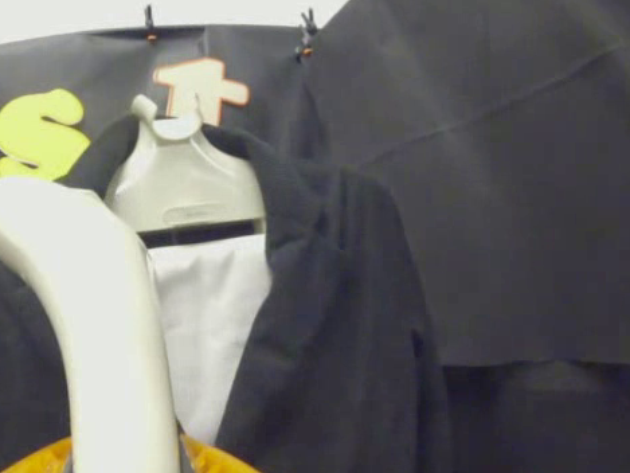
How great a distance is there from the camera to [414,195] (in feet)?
2.429

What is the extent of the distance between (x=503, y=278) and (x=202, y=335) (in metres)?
0.459

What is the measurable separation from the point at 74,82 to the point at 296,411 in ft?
2.717

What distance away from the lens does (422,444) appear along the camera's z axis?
1.205 ft

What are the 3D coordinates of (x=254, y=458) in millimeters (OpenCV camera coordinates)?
(-31, 188, 282)

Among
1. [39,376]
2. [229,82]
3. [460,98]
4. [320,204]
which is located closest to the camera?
[39,376]

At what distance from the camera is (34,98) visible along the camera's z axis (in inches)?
27.23

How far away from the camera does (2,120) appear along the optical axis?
0.655m

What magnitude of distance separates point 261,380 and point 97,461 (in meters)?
0.209

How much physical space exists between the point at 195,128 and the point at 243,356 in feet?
0.731

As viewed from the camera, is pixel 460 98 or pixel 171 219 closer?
pixel 171 219

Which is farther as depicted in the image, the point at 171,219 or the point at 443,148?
the point at 443,148

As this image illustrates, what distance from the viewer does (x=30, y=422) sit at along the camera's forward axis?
21.4cm

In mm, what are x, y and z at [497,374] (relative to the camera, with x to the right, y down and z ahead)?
(299, 215, 581)

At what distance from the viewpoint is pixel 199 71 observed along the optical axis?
2.957 ft

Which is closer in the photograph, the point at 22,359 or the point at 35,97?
the point at 22,359

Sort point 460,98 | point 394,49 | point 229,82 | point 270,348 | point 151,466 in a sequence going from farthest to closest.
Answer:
point 229,82 → point 394,49 → point 460,98 → point 270,348 → point 151,466

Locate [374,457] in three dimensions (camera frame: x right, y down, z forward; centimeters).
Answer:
(6.9, 20.6, 32.4)

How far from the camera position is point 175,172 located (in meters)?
0.338

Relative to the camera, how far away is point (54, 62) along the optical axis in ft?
2.400

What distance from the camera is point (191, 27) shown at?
0.916 m

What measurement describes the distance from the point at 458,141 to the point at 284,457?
560 millimetres

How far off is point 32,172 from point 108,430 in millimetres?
768
